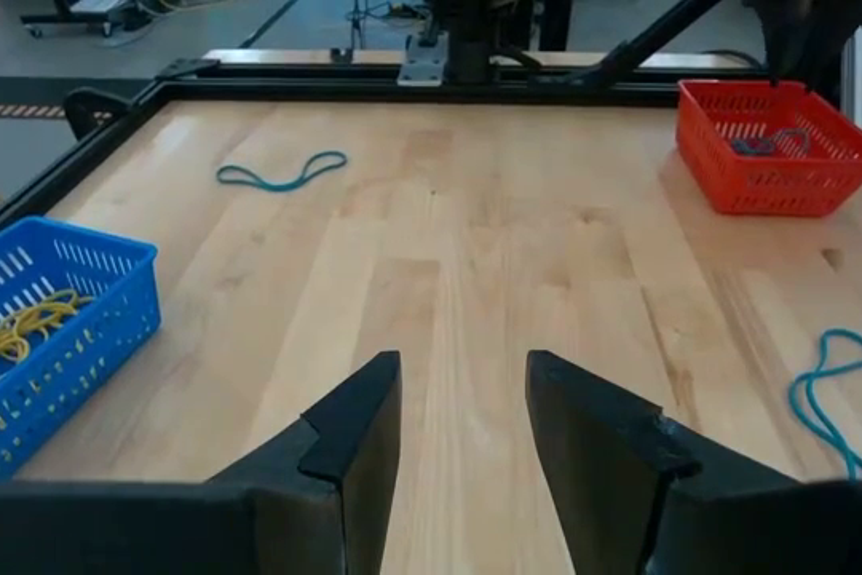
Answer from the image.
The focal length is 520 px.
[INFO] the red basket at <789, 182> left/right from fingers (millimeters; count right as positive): 268
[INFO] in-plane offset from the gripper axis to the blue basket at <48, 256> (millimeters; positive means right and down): (-258, 39)
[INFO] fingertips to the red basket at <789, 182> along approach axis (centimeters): 29.3
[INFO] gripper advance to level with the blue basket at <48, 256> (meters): 0.235
